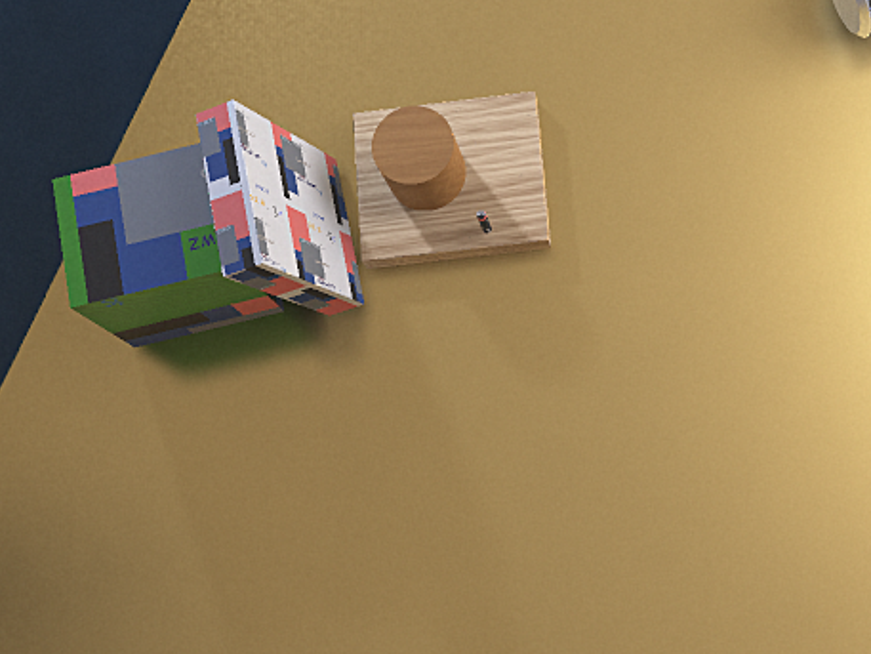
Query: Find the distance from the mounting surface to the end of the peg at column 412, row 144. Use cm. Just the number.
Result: 4.6
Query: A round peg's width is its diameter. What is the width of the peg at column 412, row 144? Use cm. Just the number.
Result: 4.4
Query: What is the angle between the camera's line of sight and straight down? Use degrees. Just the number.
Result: 17
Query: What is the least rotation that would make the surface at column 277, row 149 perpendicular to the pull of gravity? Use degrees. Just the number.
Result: 75
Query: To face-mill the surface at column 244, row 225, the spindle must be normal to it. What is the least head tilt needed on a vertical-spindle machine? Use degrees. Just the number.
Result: 14
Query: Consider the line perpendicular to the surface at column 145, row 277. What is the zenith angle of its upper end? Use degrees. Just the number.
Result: 1
